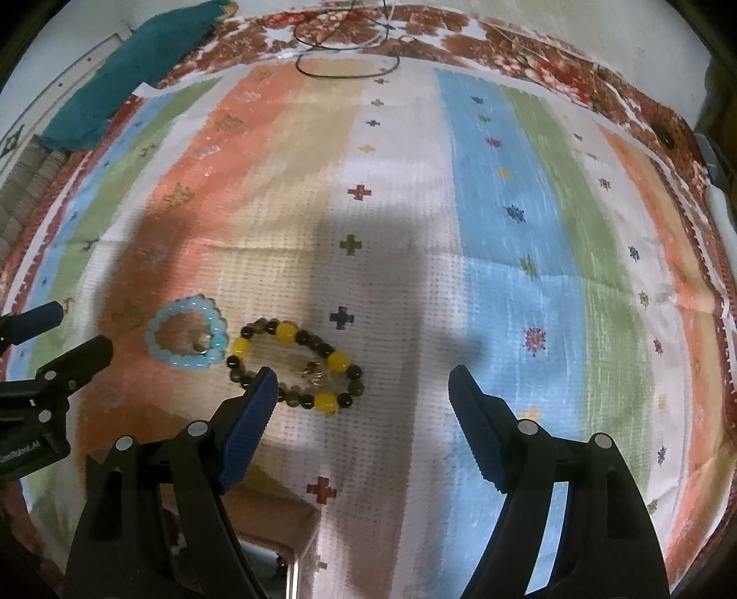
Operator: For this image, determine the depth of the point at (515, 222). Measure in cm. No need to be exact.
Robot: ~22 cm
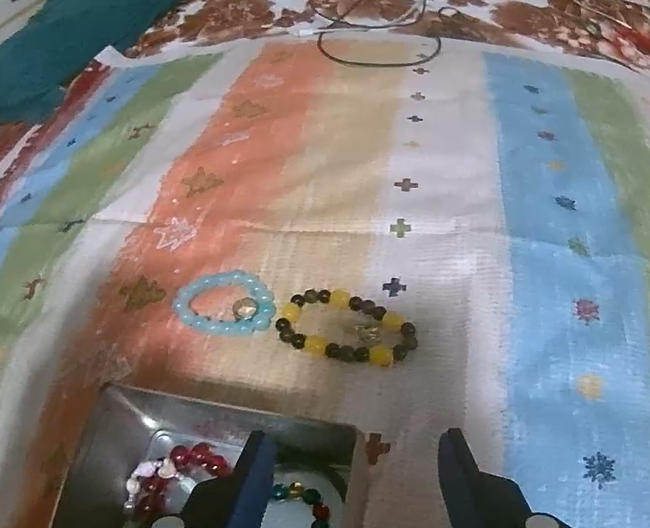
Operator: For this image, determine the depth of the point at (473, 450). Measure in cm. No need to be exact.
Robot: ~22 cm
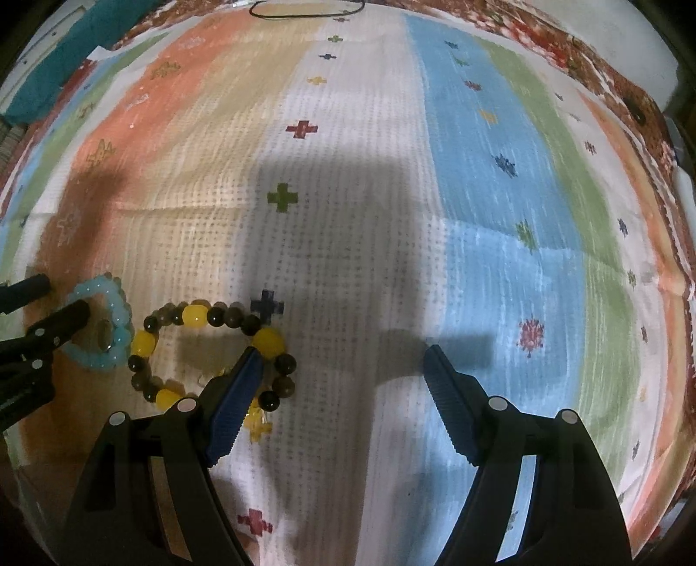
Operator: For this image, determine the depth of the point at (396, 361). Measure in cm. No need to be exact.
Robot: ~11 cm
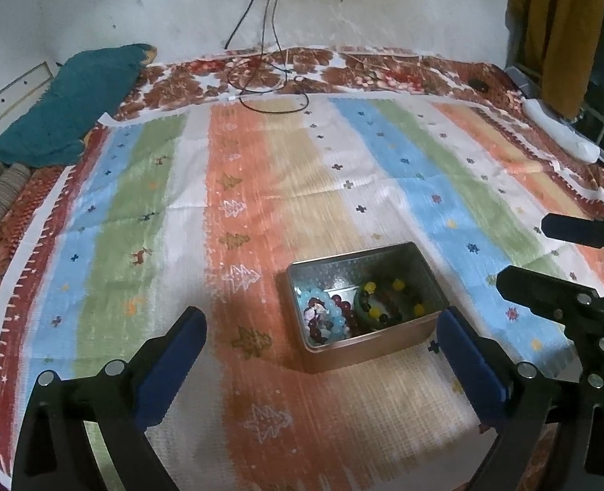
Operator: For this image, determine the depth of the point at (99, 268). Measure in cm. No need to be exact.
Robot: ~33 cm
